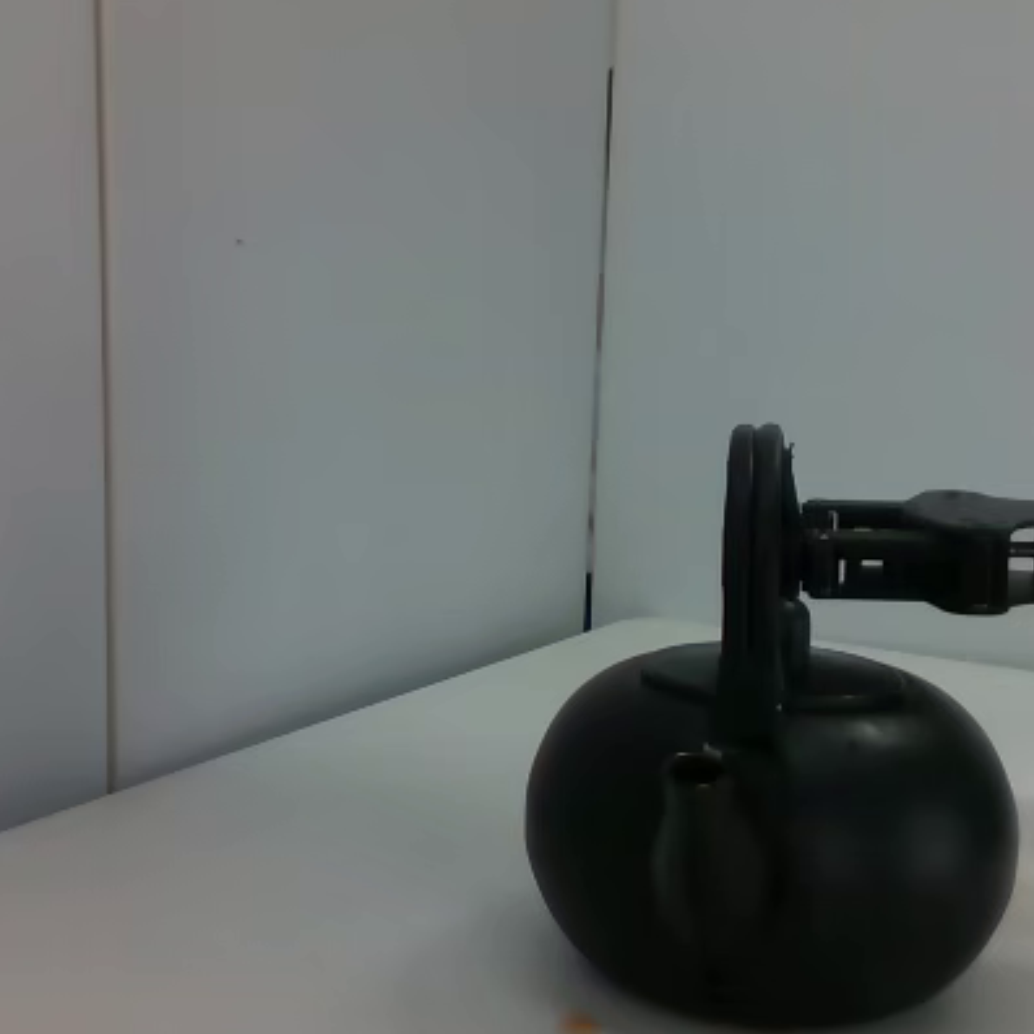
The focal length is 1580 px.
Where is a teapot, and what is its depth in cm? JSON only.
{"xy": [769, 824], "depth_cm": 38.7}
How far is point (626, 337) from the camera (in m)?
0.906
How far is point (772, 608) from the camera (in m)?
0.399
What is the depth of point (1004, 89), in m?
0.780
